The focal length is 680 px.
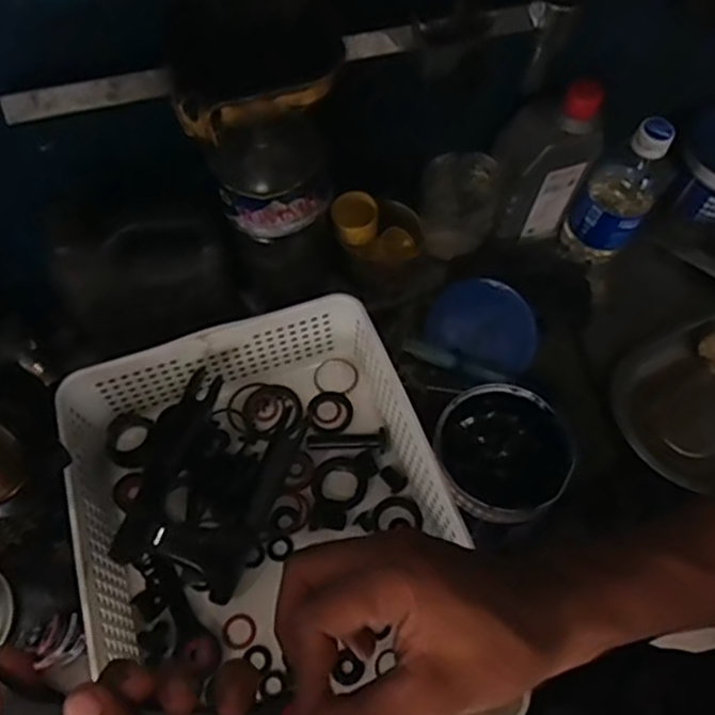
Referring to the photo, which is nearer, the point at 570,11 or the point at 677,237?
the point at 570,11

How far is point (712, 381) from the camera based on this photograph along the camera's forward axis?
0.64 m

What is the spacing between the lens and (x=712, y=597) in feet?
1.07

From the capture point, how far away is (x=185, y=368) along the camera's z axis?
1.821 feet

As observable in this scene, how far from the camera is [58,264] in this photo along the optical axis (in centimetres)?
47.9

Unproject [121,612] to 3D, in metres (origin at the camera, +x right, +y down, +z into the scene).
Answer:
(-0.169, 0.182, 0.488)

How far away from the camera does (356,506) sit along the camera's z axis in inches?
21.42

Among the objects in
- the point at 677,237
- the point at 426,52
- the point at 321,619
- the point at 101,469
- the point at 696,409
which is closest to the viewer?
the point at 321,619

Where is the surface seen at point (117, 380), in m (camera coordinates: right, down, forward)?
(-0.190, 0.018, 0.540)

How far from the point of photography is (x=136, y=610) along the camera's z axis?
1.651 feet

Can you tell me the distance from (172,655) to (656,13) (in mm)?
590

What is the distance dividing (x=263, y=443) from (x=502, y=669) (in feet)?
1.02

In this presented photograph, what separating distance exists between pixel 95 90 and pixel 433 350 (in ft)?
1.10

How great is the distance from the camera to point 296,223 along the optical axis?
0.47m

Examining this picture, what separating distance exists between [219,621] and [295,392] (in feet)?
0.66

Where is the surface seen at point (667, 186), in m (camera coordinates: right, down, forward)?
(0.316, -0.175, 0.695)

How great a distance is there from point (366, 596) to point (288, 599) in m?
0.04

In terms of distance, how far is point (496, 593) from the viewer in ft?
0.98

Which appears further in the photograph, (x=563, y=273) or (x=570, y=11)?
(x=563, y=273)

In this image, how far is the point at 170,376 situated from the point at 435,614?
1.123 feet

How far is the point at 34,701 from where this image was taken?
0.28 metres

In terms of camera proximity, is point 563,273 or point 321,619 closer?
point 321,619

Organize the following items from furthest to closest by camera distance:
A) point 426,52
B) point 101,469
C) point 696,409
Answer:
point 696,409, point 101,469, point 426,52
